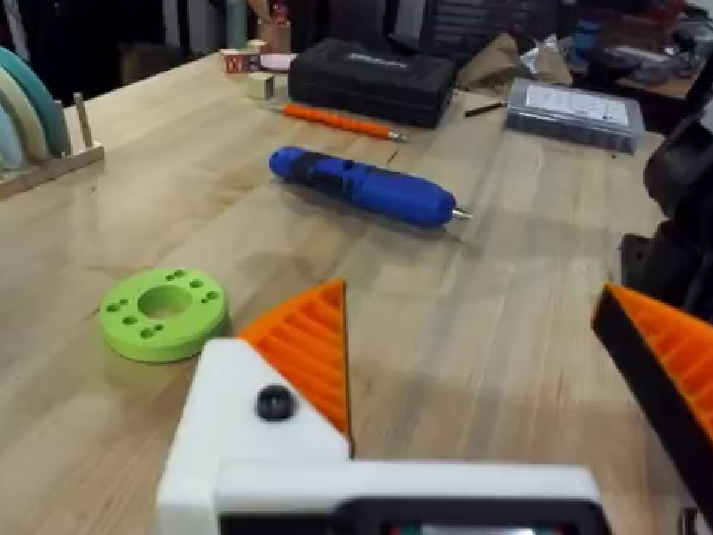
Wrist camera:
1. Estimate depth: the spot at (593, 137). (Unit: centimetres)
79 cm.
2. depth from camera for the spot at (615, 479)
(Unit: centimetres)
34 cm.
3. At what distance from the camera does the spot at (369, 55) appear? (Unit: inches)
33 in.
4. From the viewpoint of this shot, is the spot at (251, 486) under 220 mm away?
Yep.
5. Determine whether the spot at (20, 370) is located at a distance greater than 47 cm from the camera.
Nope.
